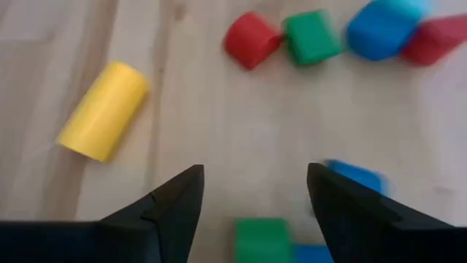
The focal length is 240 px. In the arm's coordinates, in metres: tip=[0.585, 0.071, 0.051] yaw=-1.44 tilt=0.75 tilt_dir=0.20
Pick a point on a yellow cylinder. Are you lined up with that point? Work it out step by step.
Yellow cylinder: at (91, 134)
Where the gripper would land if it went straight down: (256, 189)
Offset right in the picture ≈ -0.098 m
Offset up in the picture ≈ 0.028 m
Picture right, in the arm's axes = (cos(yaw), sin(yaw)) = (cos(-1.44), sin(-1.44)) = (0.130, -0.991)
Picture up, in the arm's axes = (-sin(yaw), cos(yaw)) = (0.991, 0.130)
Move = offset right × picture right + offset up × picture up = -0.098 × (0.130, -0.991) + 0.028 × (0.991, 0.130) = (0.015, 0.101) m
Goal = tip + move = (0.585, 0.071) + (0.015, 0.101) = (0.600, 0.172) m
Distance to move = √(0.015² + 0.101²) = 0.102 m
Lined up (within 0.02 m)? 0.102 ≥ 0.02, so no
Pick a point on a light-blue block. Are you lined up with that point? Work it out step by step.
Light-blue block: at (381, 28)
Where the gripper would land if it went straight down: (256, 189)
Offset right in the picture ≈ 0.092 m
Offset up in the picture ≈ 0.108 m
Picture right, in the arm's axes = (cos(yaw), sin(yaw)) = (cos(-1.44), sin(-1.44)) = (0.130, -0.991)
Picture up, in the arm's axes = (-sin(yaw), cos(yaw)) = (0.991, 0.130)
Move = offset right × picture right + offset up × picture up = 0.092 × (0.130, -0.991) + 0.108 × (0.991, 0.130) = (0.119, -0.077) m
Goal = tip + move = (0.585, 0.071) + (0.119, -0.077) = (0.704, -0.006) m
Distance to move = √(0.119² + (-0.077)²) = 0.142 m
Lined up (within 0.02 m)? 0.142 ≥ 0.02, so no
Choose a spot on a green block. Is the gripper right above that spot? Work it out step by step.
Green block: at (311, 39)
Where the gripper would land if it went straight down: (256, 189)
Offset right in the picture ≈ 0.041 m
Offset up in the picture ≈ 0.099 m
Picture right, in the arm's axes = (cos(yaw), sin(yaw)) = (cos(-1.44), sin(-1.44)) = (0.130, -0.991)
Picture up, in the arm's axes = (-sin(yaw), cos(yaw)) = (0.991, 0.130)
Move = offset right × picture right + offset up × picture up = 0.041 × (0.130, -0.991) + 0.099 × (0.991, 0.130) = (0.103, -0.028) m
Goal = tip + move = (0.585, 0.071) + (0.103, -0.028) = (0.688, 0.043) m
Distance to move = √(0.103² + (-0.028)²) = 0.107 m
Lined up (within 0.02 m)? 0.107 ≥ 0.02, so no
